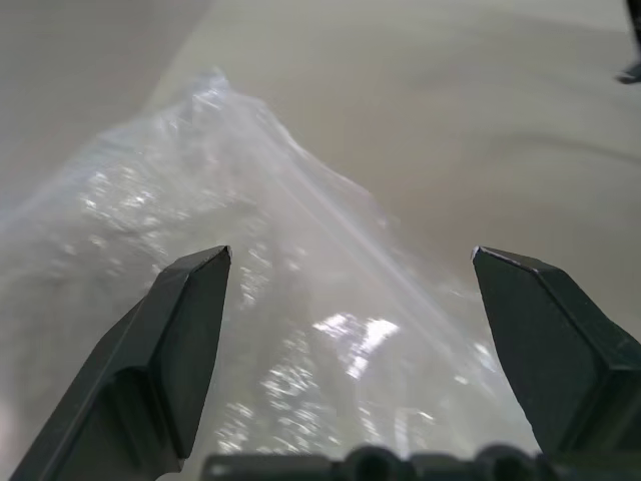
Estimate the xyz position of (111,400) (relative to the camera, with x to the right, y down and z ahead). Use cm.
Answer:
(-3.0, 2.3, 5.7)

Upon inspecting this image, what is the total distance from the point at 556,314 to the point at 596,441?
0.021 metres

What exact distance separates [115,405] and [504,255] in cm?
8.3

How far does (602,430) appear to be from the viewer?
6.3 centimetres

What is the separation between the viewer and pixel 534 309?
0.252 ft

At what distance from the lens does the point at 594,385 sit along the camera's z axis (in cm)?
6.1

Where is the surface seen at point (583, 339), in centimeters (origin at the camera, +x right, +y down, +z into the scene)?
(4.3, 1.6, 6.4)

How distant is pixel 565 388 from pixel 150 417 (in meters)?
0.070

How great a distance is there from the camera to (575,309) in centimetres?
6.9

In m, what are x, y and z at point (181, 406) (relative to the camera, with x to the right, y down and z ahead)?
(-0.024, 0.028, 0.068)

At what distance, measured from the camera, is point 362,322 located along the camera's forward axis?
0.632 feet

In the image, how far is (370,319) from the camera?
0.193 metres

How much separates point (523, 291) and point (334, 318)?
0.392 ft

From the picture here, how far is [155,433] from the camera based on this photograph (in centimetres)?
6.5

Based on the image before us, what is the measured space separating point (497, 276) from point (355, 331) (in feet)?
0.348

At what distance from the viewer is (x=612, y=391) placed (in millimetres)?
60

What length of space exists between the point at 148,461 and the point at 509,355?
0.240 feet

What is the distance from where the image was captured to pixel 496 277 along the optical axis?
0.094 m
